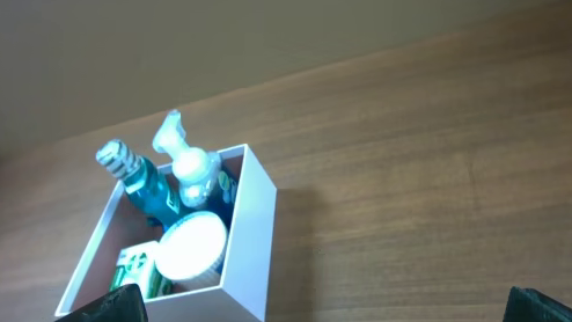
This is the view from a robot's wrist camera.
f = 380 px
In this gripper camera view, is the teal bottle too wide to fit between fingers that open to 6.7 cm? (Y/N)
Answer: N
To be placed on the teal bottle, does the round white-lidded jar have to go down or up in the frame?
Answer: up
